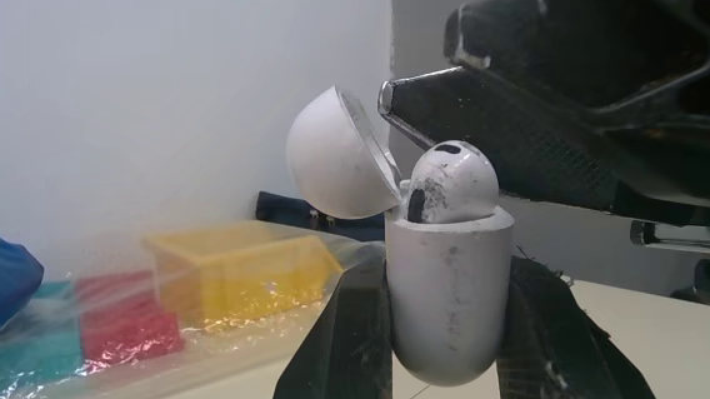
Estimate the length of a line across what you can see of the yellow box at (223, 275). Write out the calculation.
Physical size ≈ 18.9 cm
Edge pixels: (158, 286), (334, 258)
Size in the image = √((334 - 158)² + (286 - 258)²) = 178 px
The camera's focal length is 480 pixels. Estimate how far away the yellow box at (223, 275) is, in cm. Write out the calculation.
Depth = focal length · physical size / size in the image = 480 · 18.9 / 178 = 51.0 cm
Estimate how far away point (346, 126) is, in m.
0.073
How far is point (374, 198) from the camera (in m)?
0.076
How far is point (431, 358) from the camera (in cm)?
7.5
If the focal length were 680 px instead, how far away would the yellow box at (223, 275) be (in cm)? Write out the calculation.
Depth = focal length · physical size / size in the image = 680 · 18.9 / 178 = 72.2 cm
